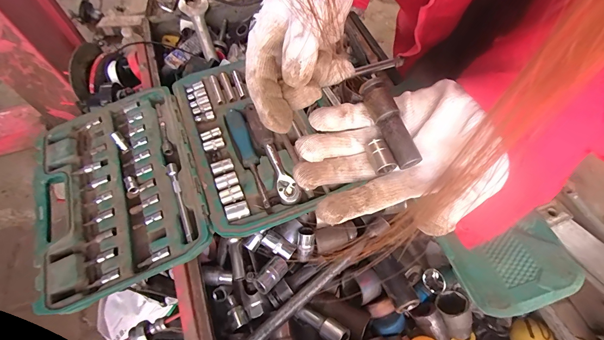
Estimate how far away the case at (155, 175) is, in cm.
37.4
